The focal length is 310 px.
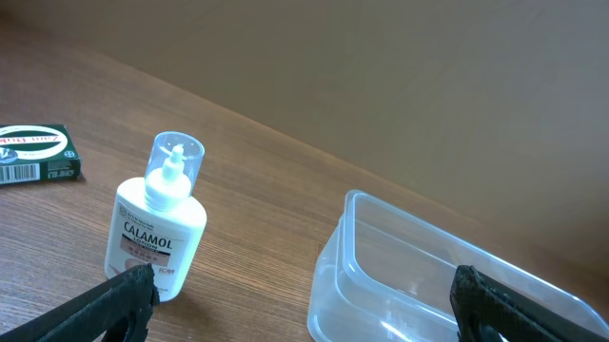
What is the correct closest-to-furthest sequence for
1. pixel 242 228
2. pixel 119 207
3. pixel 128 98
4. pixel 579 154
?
1. pixel 119 207
2. pixel 242 228
3. pixel 128 98
4. pixel 579 154

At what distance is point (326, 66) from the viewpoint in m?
0.552

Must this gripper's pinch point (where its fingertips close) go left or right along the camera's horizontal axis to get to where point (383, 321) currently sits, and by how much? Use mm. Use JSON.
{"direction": "right", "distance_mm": 62}

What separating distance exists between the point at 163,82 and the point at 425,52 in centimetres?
47.6

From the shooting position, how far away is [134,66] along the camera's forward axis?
563mm

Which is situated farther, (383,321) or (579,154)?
(579,154)

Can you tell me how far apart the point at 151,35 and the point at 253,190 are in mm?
349

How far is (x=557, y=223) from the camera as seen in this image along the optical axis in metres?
0.712

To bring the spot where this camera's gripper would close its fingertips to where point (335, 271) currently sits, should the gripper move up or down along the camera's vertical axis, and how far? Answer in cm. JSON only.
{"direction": "down", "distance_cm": 4.7}

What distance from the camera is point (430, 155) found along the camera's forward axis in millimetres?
634

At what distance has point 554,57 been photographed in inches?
20.82

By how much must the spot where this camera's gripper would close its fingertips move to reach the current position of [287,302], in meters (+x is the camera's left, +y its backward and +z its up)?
(0.016, -0.202, -0.093)

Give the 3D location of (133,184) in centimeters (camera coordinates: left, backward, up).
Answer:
(11.4, -20.4, -0.9)

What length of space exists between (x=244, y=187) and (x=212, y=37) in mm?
290

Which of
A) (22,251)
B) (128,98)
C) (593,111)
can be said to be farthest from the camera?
(593,111)

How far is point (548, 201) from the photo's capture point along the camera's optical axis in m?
0.682

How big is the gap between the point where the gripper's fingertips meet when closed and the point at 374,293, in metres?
0.146

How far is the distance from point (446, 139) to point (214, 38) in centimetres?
47.7

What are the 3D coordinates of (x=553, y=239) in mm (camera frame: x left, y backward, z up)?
(-598, -738, -165)

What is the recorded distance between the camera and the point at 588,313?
335 mm

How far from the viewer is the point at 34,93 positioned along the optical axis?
38.5 cm

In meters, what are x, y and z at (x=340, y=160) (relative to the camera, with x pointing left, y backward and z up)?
(-0.071, -0.638, 0.024)

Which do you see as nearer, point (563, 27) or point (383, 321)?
point (383, 321)

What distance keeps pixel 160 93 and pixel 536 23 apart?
641mm

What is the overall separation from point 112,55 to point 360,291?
0.591 m

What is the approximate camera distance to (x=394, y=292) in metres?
0.224

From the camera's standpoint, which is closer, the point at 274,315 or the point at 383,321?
the point at 383,321
